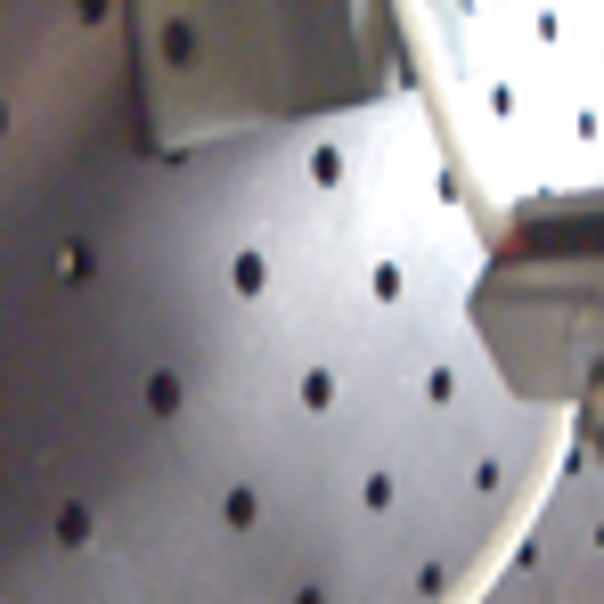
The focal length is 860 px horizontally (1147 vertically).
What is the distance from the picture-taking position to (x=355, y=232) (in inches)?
7.15

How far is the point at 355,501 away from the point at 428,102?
7.2cm

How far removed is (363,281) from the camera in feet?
0.60

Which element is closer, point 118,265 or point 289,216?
point 118,265

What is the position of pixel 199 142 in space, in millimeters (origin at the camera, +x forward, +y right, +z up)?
(156, -19, 22)

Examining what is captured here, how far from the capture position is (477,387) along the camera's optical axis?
205 millimetres

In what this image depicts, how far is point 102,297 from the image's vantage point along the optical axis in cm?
15.0

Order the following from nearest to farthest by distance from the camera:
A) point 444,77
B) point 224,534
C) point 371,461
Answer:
point 444,77
point 224,534
point 371,461

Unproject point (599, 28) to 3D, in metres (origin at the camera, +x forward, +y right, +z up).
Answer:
(0.228, 0.084, 0.058)

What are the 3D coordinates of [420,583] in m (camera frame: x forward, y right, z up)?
(0.207, 0.029, -0.052)

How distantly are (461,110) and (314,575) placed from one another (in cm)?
8.1

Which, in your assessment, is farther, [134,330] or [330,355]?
[330,355]

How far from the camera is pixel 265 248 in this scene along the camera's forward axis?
0.17m

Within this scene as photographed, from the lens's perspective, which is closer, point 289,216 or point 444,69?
point 444,69

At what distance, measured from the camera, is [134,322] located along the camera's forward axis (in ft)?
0.51

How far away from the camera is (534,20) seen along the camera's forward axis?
0.695 feet

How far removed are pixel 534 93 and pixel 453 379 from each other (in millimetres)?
60

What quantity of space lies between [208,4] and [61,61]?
29 millimetres

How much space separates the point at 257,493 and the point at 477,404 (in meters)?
0.06

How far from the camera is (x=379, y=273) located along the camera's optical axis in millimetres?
194

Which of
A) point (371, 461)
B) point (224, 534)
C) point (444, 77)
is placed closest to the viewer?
point (444, 77)

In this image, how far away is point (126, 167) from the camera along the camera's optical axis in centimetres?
15.2

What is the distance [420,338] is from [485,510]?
41 mm
